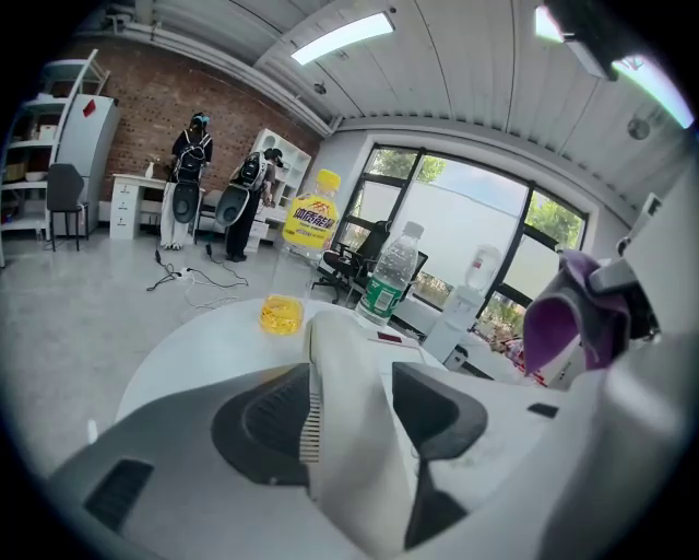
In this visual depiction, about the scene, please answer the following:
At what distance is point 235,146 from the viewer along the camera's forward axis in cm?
179.6

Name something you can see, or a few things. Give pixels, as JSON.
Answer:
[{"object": "green-label water bottle", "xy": [388, 282]}]

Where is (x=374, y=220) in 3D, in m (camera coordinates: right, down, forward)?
(0.387, -1.035, 2.678)

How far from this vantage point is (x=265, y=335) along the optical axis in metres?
0.216

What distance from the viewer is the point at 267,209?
239.3 centimetres

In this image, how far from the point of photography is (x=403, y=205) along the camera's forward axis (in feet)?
7.732

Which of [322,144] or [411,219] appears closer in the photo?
[411,219]

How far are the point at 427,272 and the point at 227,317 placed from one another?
2.379 meters

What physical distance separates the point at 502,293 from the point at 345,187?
2842 millimetres

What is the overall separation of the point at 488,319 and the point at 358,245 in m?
2.310

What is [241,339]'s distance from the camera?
0.189m

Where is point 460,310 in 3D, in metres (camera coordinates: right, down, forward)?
(1.101, 0.294, 1.464)

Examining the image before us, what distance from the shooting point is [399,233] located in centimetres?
242.1

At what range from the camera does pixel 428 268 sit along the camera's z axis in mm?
2200

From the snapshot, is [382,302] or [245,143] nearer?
[382,302]

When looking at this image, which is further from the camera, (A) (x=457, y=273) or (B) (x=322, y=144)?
(B) (x=322, y=144)

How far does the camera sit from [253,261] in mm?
2088

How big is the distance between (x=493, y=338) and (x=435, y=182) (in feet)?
7.485
